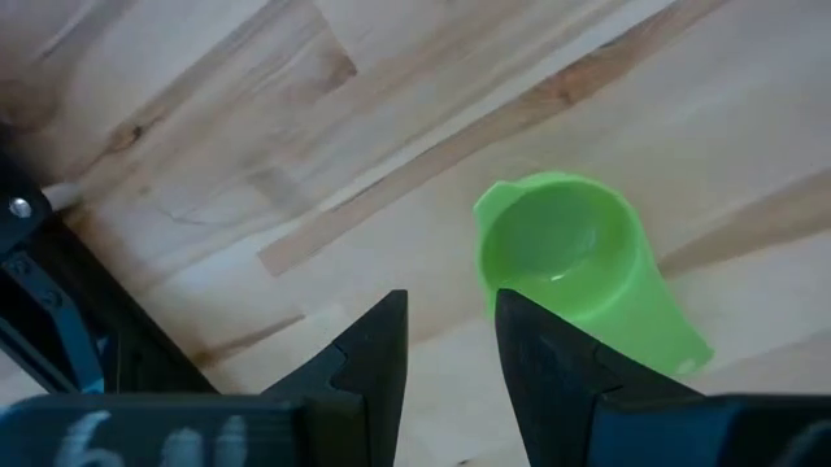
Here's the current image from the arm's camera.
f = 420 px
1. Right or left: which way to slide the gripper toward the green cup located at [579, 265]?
right
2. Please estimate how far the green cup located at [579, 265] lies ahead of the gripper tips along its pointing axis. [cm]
8.0 cm
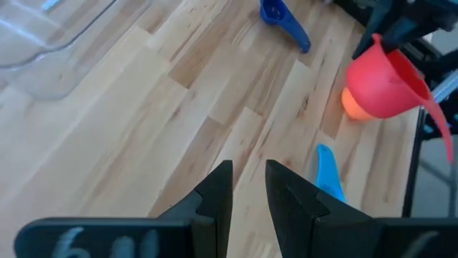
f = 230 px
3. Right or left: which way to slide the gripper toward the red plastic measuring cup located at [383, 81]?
right
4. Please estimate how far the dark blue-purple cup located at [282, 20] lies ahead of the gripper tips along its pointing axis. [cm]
37.3 cm
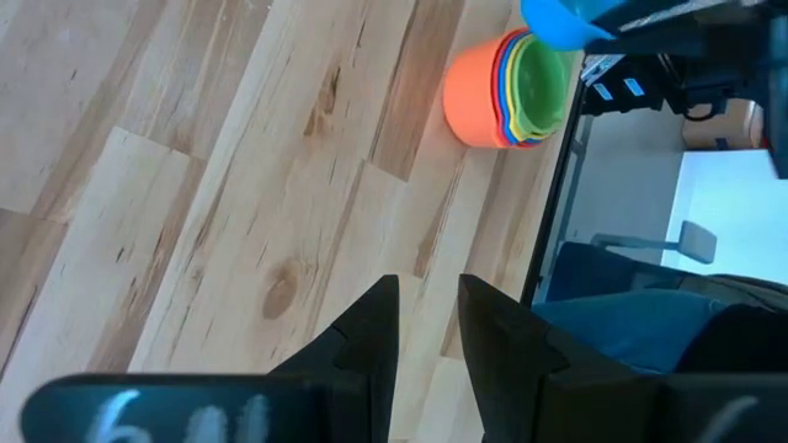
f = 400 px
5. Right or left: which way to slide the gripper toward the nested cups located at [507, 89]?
right
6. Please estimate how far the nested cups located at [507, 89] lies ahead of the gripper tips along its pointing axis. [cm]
18.2 cm
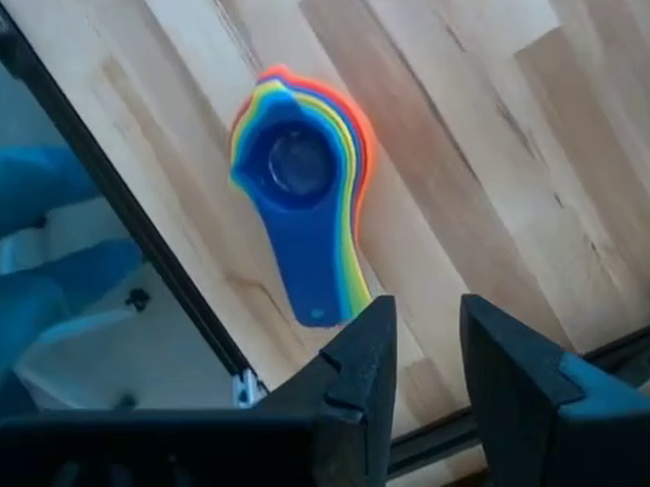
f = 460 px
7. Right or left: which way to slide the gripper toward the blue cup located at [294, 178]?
left
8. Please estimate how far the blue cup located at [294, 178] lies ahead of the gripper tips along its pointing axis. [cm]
15.3 cm
